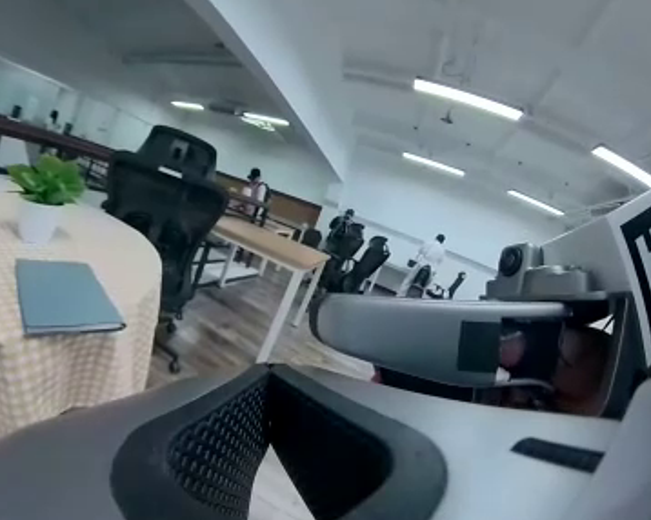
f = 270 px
### Compared with the spot at pixel column 366, row 39, is the spot at pixel column 179, row 91 closer to the camera?
1: Yes
2: No
2

### Who's closer to the camera, the spot at pixel column 399, row 102 or the spot at pixel column 30, row 193?
1: the spot at pixel column 30, row 193
2: the spot at pixel column 399, row 102
1

### Between the spot at pixel column 279, row 30 and the spot at pixel column 280, row 173, which is further from where the shot was taken?
1: the spot at pixel column 279, row 30
2: the spot at pixel column 280, row 173
2

### Find the distance between the spot at pixel column 464, row 15 and the camera.
1: 1.04 m
2: 4.67 m
3: 9.90 m
4: 2.21 m
4

